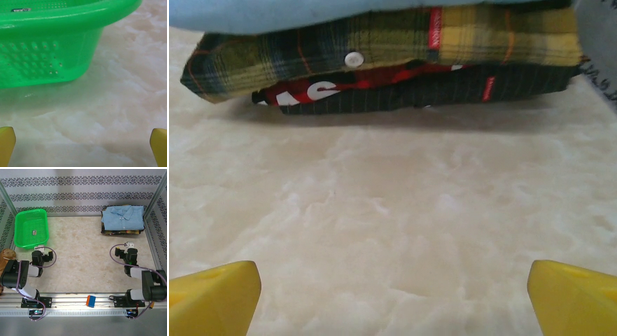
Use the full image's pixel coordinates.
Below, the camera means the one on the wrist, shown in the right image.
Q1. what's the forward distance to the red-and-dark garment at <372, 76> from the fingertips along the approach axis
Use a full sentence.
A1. The along-axis distance from the fingertips to the red-and-dark garment at <372, 76> works out to 7.0in.

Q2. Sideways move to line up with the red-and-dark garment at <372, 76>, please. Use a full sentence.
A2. The left/right displacement of the red-and-dark garment at <372, 76> relative to the tool tip is 0.7in left.

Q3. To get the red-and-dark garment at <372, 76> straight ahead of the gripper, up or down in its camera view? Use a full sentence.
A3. In the wrist camera frame, the gripper points at the red-and-dark garment at <372, 76> by going up.

